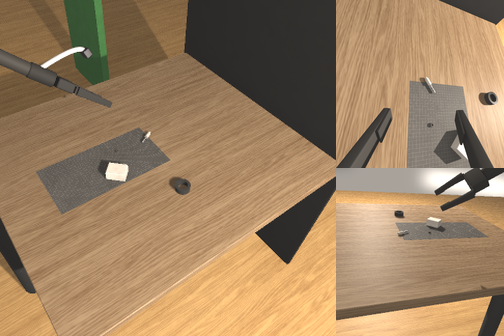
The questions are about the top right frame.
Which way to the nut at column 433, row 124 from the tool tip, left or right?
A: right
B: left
A: right
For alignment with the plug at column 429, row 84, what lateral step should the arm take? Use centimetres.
Right 0.3 cm
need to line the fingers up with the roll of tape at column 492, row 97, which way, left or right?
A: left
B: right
B: right
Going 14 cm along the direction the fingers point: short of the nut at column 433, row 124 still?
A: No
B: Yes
A: No
